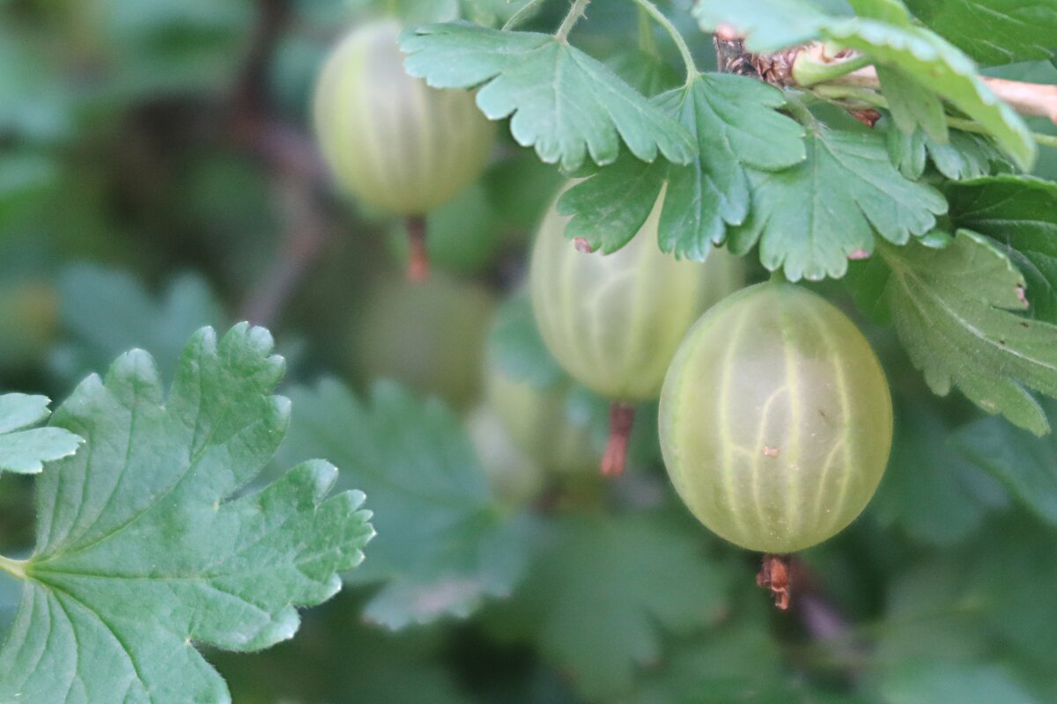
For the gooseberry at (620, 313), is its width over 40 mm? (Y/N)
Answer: N
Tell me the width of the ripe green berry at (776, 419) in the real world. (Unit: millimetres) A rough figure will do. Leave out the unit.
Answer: 16
